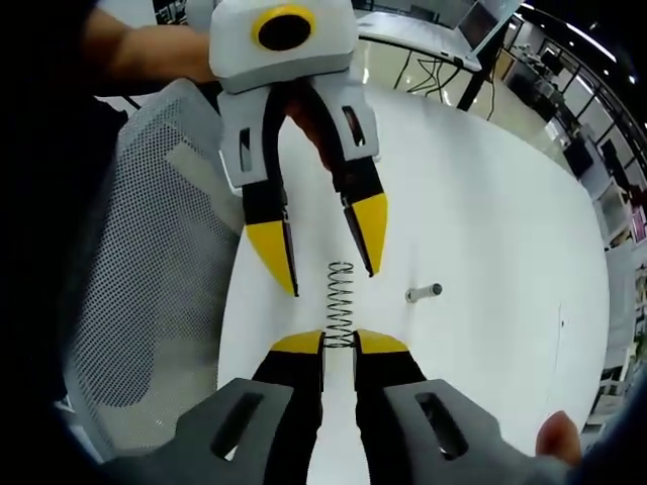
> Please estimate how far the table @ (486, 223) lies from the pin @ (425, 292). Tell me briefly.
roughly 7.4 inches
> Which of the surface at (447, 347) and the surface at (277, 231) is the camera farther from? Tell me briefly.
The surface at (447, 347) is deeper.
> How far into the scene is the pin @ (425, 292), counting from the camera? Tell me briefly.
About 7.1 inches.
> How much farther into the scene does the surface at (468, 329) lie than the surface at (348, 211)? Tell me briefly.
The surface at (468, 329) is 3.8 inches farther back.
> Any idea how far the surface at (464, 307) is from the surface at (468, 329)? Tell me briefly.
Somewhere around 1.2 inches.
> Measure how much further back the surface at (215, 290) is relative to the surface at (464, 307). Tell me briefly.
Approximately 1.5 inches.
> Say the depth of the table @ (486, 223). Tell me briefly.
That's 10.4 inches.
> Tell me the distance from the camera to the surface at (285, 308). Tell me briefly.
Estimated at 8.4 inches.
